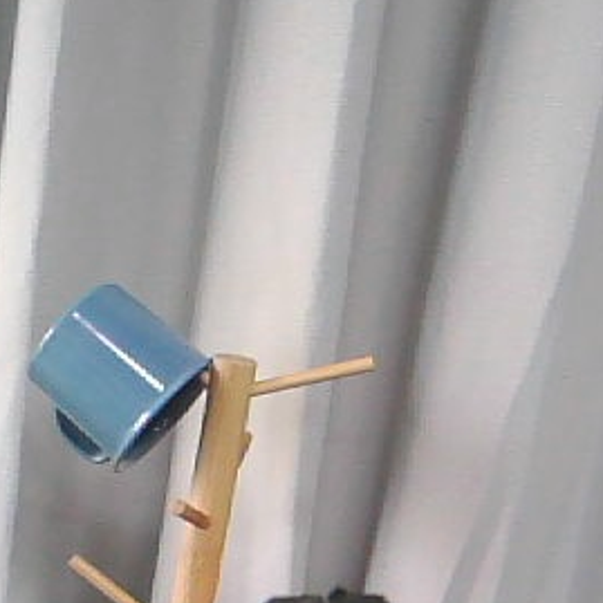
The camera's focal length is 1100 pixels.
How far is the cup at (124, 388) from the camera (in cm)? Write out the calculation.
Real span ≈ 7.7 cm
Opposite edges: (50, 328), (172, 427)
Span in the image = √((172 - 50)² + (427 - 328)²) = 157 px
Depth = focal length · real span / span in the image = 1100 · 7.7 / 157 = 53.9 cm
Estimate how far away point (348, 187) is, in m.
0.621
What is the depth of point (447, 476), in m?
0.649
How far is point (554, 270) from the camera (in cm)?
60.4
